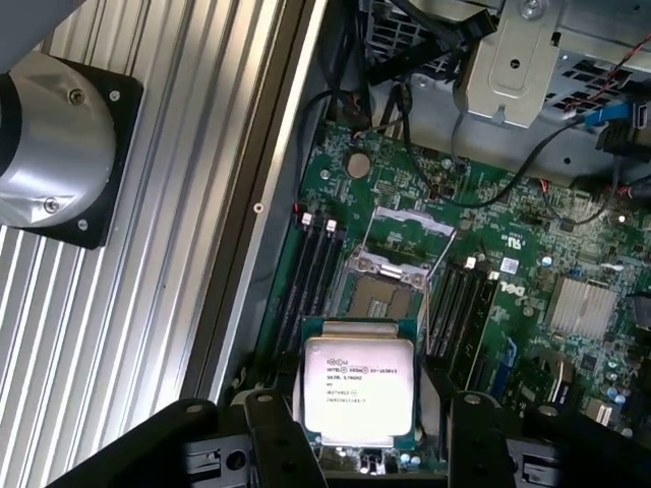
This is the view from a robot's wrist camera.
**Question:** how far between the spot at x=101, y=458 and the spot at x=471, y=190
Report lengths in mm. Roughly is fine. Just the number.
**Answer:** 315

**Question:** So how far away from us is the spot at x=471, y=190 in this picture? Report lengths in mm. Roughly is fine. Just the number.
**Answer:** 331

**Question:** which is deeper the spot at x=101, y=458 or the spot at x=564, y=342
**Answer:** spot at x=564, y=342

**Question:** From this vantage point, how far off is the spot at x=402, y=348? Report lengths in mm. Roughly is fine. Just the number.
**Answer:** 141

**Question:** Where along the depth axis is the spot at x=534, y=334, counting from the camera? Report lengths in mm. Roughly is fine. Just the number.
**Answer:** 334

